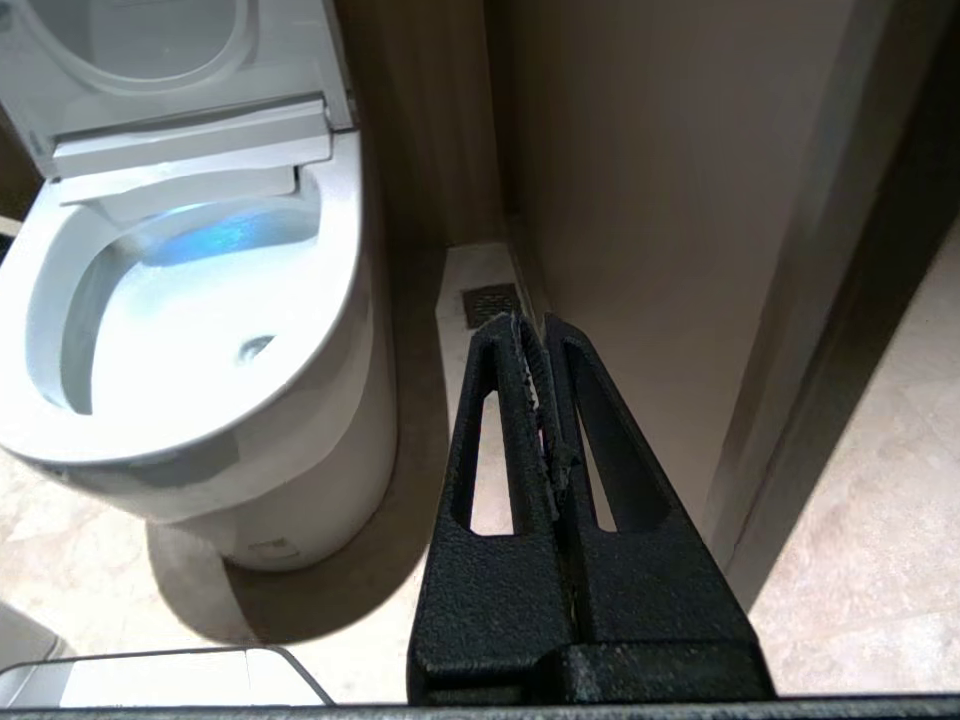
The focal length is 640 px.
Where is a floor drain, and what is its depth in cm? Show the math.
Position in the image: (480, 298)
Opposite edges: (464, 311), (518, 297)
Apparent size = √((518 − 464)² + (311 − 297)²) = 56 px
True size ≈ 10.2 cm
Distance from the camera = focal length × true size ÷ apparent size = 640 × 10.2 ÷ 56 = 116.6 cm
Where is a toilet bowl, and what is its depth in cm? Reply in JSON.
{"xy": [182, 363], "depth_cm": 81.1}
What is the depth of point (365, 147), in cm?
79.6
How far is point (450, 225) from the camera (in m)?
1.255
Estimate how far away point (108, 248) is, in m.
0.772
